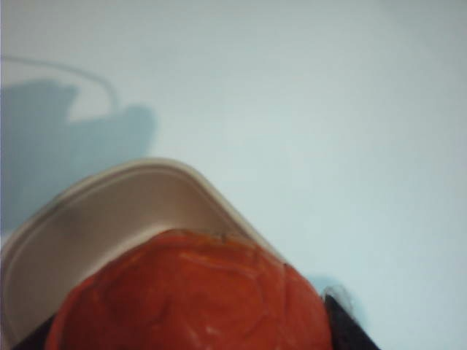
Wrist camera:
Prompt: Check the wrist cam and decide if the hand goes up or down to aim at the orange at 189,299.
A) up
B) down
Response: A)

